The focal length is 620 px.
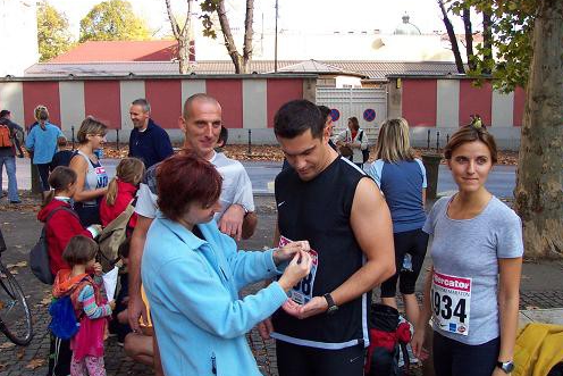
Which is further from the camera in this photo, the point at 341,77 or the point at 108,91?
the point at 341,77

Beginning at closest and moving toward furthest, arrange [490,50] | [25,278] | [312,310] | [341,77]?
[312,310]
[25,278]
[490,50]
[341,77]

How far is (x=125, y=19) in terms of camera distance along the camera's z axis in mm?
80577

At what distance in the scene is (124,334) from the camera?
4.82m

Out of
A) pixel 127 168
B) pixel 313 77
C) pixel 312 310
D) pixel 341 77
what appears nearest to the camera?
pixel 312 310

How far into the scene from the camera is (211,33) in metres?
11.2

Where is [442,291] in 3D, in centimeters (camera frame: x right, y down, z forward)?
(77, 50, 292)

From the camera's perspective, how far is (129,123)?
93.6 ft

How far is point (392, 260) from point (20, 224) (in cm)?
904

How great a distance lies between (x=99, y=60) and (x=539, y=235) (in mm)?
56721

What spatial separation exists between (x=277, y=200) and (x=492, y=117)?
27.1 meters

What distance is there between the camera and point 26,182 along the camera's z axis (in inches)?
636

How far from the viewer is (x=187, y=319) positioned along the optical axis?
2331mm

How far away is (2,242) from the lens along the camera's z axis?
5240 millimetres

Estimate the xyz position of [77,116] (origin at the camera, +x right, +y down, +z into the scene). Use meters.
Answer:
(-9.39, -3.30, 28.95)

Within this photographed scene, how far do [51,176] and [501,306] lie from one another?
342 cm

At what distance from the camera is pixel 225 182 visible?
3.54 metres

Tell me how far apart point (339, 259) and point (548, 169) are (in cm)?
624

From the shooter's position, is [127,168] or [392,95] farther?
[392,95]

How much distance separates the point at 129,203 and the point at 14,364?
1.49 metres

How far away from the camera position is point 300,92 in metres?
28.1

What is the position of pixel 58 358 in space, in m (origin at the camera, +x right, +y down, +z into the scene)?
(-1.55, 1.19, 4.37)

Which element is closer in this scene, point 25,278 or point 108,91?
point 25,278
